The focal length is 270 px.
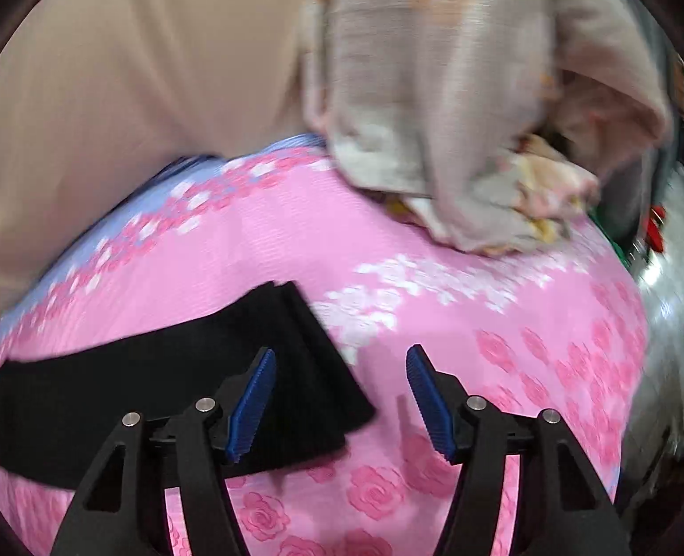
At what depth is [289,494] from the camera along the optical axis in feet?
0.44

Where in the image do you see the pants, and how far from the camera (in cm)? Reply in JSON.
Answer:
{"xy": [297, 368], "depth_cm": 18.5}

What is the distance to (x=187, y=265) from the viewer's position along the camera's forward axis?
0.29 metres

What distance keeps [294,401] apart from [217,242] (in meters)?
0.22

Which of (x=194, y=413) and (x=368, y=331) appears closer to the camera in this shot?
(x=194, y=413)

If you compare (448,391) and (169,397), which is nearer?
(448,391)

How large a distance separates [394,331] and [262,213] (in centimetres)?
22.3

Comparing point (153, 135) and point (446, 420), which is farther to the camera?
point (153, 135)

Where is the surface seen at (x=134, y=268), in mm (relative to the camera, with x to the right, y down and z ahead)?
(-301, -14, 311)

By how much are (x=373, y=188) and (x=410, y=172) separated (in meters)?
0.05

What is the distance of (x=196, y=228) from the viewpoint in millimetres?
336

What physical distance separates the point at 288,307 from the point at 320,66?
341 millimetres

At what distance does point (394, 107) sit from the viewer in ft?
0.88

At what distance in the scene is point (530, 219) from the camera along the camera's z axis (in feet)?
0.86

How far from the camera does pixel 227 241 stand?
30.5cm

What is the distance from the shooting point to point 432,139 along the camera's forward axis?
0.25 metres

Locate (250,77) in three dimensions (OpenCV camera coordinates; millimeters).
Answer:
(-134, -297, 305)

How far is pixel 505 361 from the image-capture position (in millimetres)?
182
